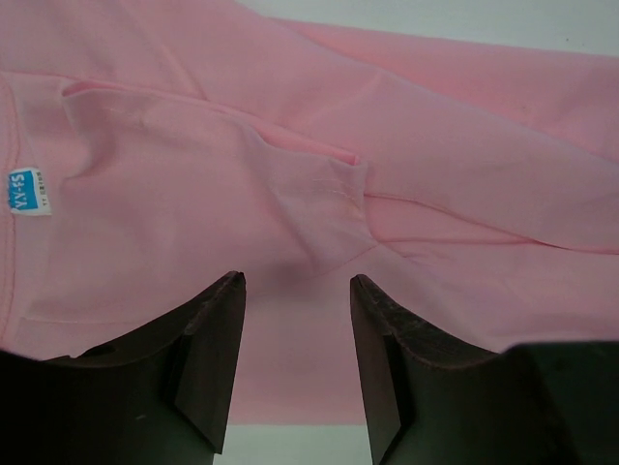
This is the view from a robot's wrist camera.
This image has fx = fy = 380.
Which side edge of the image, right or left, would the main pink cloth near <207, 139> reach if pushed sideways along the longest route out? Right.
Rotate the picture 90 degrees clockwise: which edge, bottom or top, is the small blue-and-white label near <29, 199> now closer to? Top.
